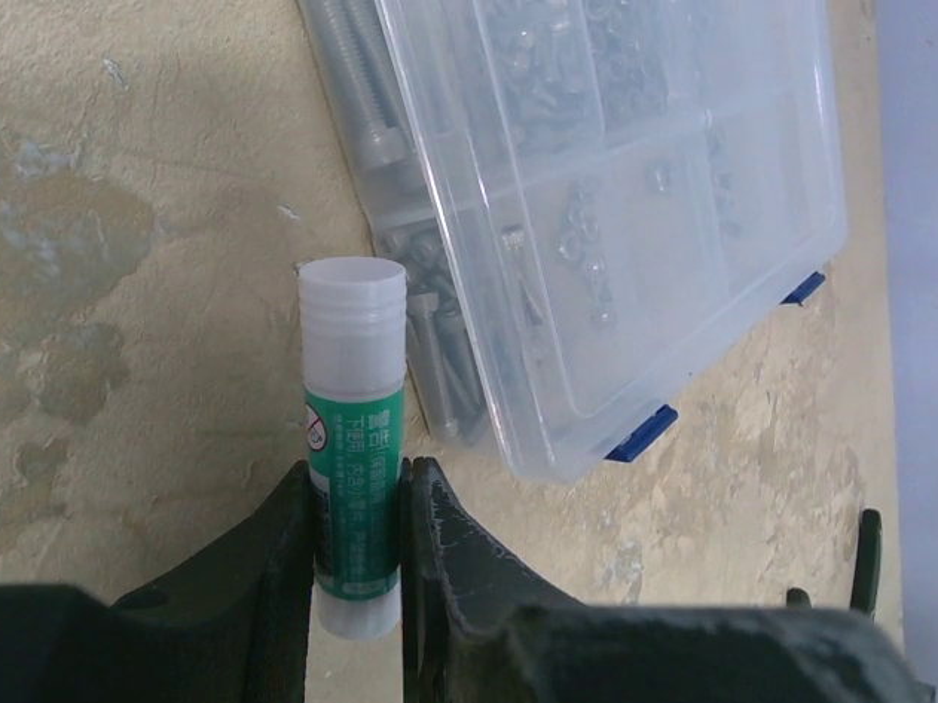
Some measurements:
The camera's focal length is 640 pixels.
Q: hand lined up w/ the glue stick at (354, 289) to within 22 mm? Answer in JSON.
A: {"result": false}
